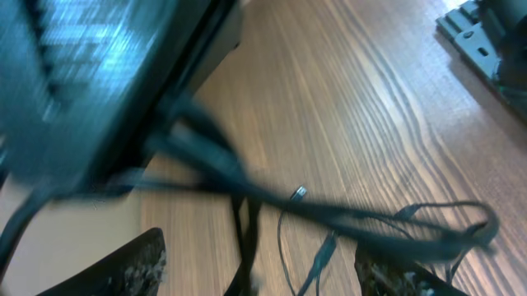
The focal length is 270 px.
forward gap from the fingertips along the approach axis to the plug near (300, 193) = 303 mm
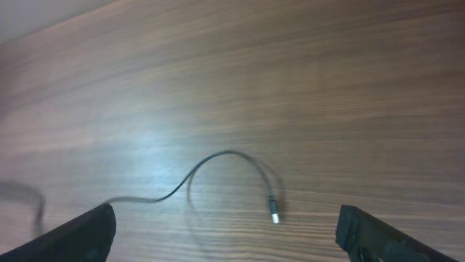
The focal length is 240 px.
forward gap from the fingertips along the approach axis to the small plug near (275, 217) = 166 mm
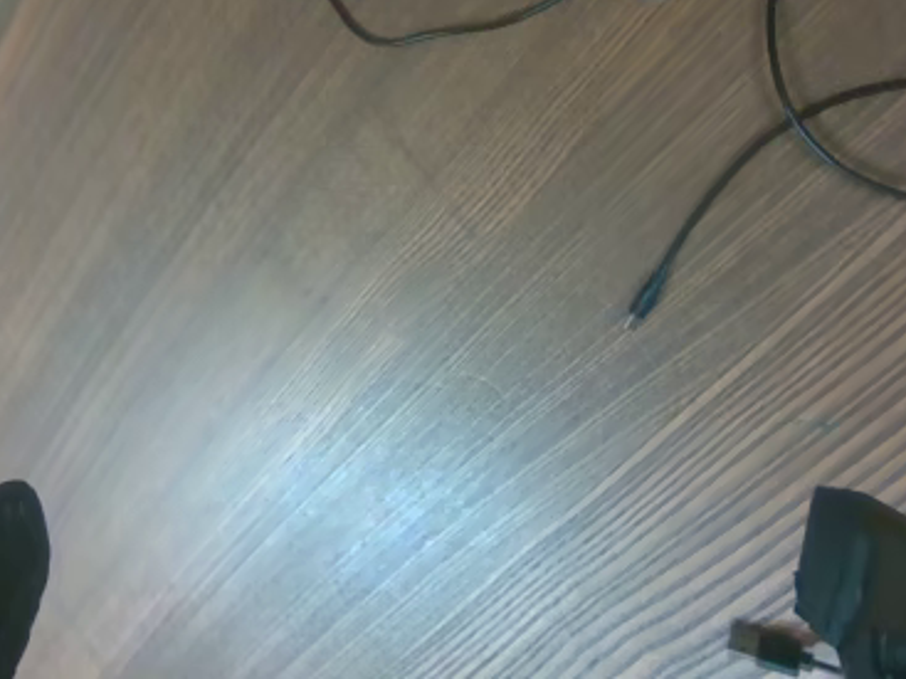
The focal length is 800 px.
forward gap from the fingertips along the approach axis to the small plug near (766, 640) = 173 mm
